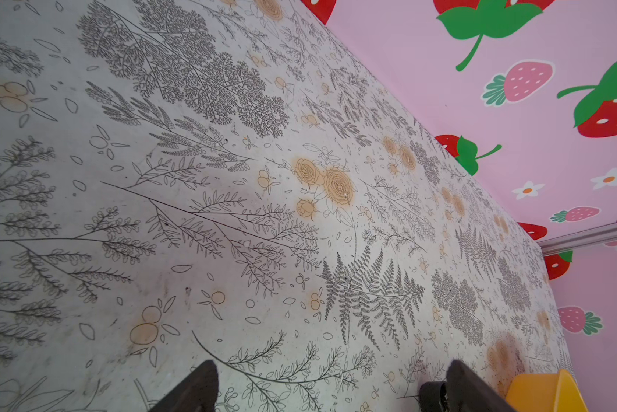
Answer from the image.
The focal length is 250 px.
Q1. Say how far the tool tip is from the shallow yellow plastic tray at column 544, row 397. No need to be exact. Reply in plain English.
A1. My estimate: 378 millimetres.

